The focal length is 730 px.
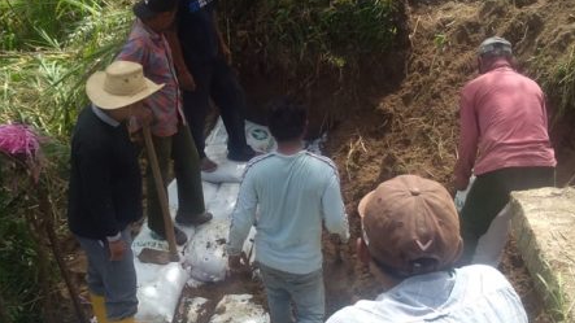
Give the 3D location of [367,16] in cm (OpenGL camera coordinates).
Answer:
(63, 115, -578)

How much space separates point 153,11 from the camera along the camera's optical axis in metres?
3.80

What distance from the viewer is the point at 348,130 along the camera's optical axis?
5.83 meters

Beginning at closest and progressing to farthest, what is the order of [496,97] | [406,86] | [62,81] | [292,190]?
1. [292,190]
2. [496,97]
3. [62,81]
4. [406,86]

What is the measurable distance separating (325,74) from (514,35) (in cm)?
150

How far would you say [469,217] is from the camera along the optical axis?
3.85 metres

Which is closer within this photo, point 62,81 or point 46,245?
point 46,245

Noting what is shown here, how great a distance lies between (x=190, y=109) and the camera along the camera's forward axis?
489 centimetres

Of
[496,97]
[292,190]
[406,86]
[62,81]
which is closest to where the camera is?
[292,190]

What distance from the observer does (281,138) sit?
3007 mm

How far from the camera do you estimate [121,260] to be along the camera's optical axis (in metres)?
3.24

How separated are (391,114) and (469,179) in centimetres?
179

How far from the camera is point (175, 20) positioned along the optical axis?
14.9ft

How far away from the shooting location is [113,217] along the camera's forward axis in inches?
122

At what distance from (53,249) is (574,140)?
11.0ft

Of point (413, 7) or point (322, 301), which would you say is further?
point (413, 7)

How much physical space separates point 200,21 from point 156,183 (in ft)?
4.06

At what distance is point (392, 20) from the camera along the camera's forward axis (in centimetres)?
583

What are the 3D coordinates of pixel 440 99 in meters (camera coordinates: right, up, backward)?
(1.14, 0.47, -5.48)

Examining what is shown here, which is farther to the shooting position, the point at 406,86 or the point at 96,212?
the point at 406,86

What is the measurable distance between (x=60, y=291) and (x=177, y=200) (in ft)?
3.02

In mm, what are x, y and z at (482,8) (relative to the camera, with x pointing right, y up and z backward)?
(1508, 1187, -5677)

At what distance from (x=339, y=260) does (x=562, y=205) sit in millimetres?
1614
